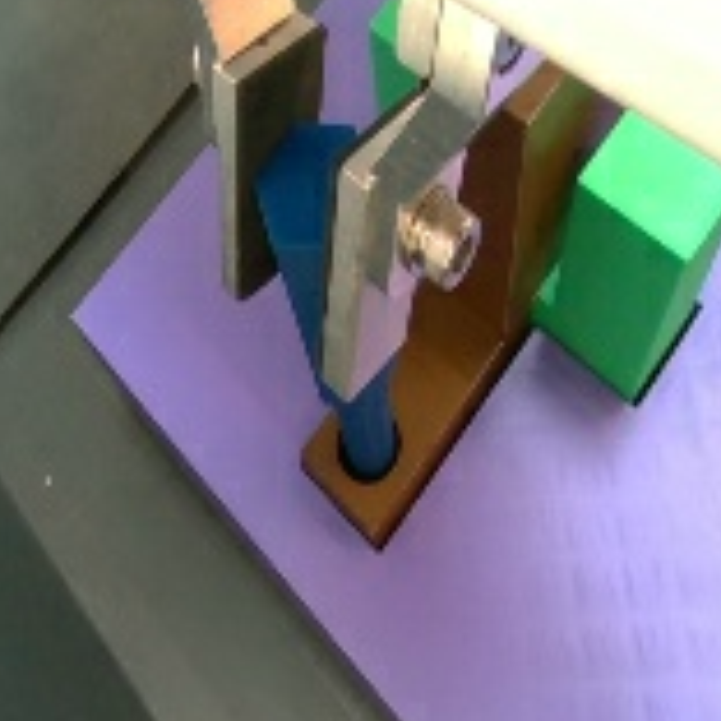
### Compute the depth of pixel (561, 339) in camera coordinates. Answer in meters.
Approximately 0.233 m.

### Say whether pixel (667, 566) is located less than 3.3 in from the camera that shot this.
No.

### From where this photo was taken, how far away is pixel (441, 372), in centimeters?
Approximately 22.6 cm.

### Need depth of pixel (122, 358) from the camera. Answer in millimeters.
Approximately 250 mm.

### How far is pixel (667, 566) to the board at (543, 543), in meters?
Approximately 0.033 m.

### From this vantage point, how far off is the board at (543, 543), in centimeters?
Approximately 21.2 cm.

